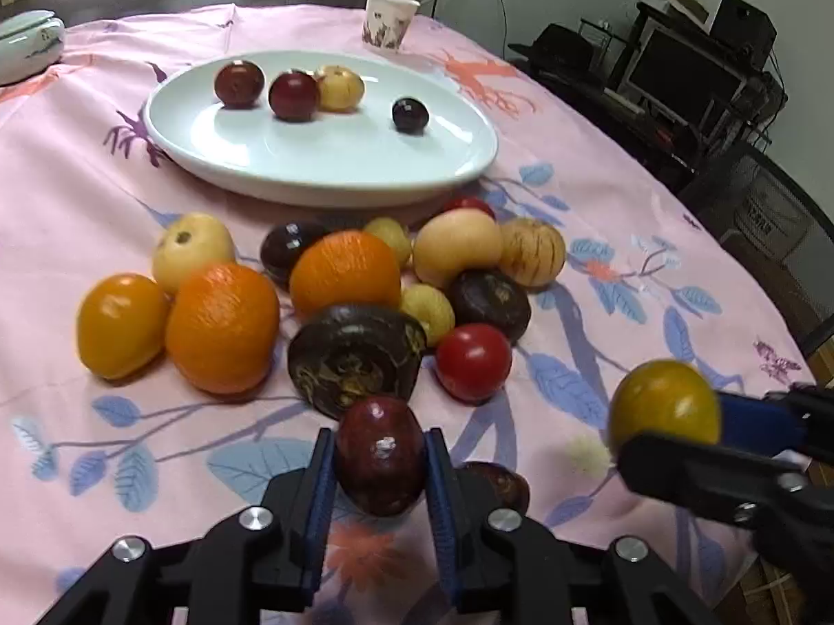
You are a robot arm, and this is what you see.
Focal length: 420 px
the dark red plum width, estimated: 2.3 cm
the dark red plum z distance from camera: 10.1 cm
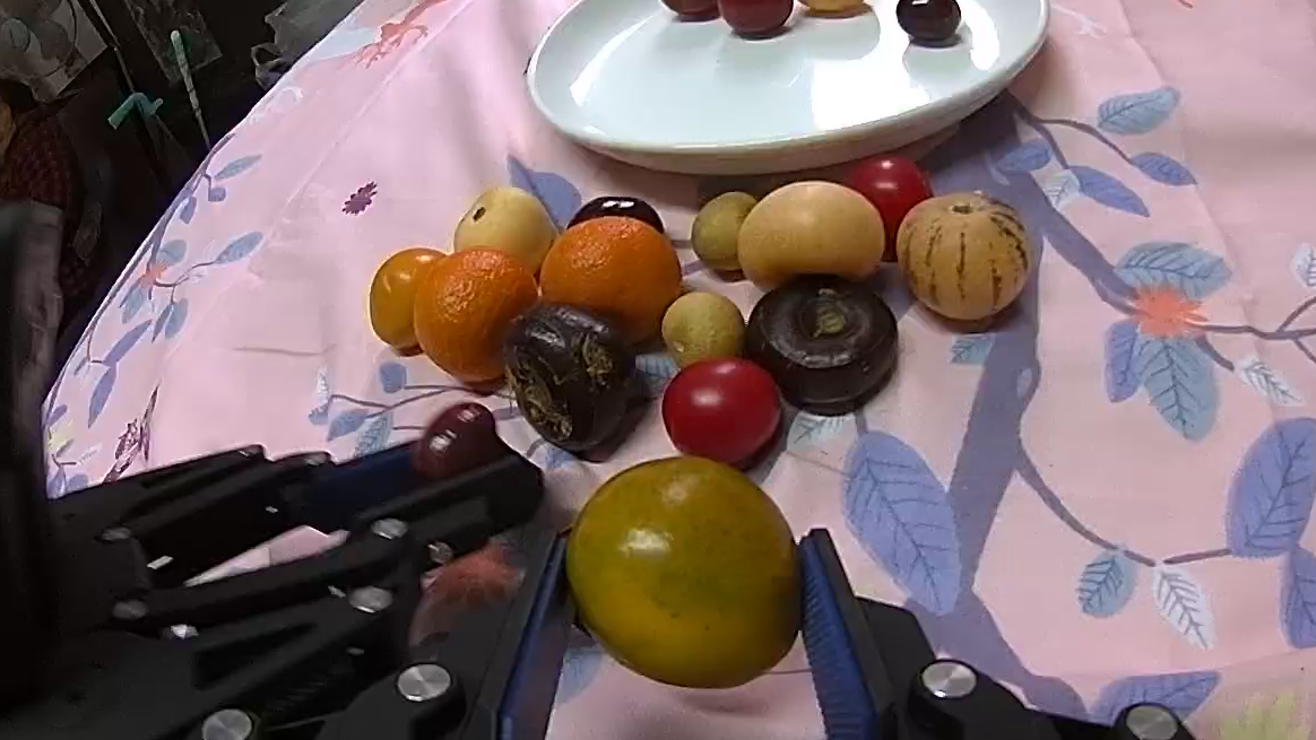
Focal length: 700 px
the yellow-green fruit width, estimated: 3.8 cm
the yellow-green fruit z distance from camera: 10.2 cm
